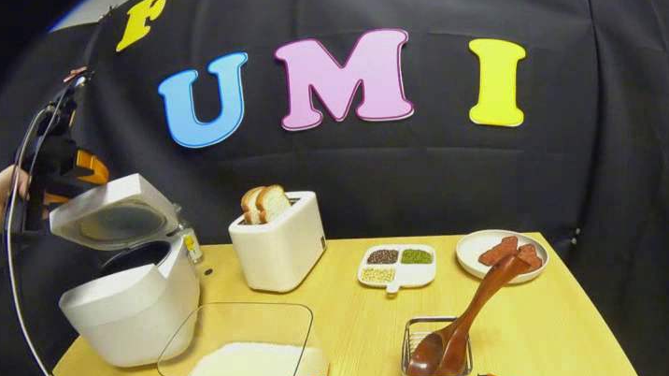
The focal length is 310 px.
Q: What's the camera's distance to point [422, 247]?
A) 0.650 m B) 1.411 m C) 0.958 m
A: A) 0.650 m
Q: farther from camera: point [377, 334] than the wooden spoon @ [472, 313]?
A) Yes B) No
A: A) Yes
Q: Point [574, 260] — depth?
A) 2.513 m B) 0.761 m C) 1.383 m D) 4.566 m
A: B) 0.761 m
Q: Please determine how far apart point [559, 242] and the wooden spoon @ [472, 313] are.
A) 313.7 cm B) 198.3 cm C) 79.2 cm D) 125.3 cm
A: C) 79.2 cm
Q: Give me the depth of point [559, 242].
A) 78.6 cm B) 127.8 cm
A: A) 78.6 cm
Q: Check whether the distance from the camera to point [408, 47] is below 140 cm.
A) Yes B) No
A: A) Yes
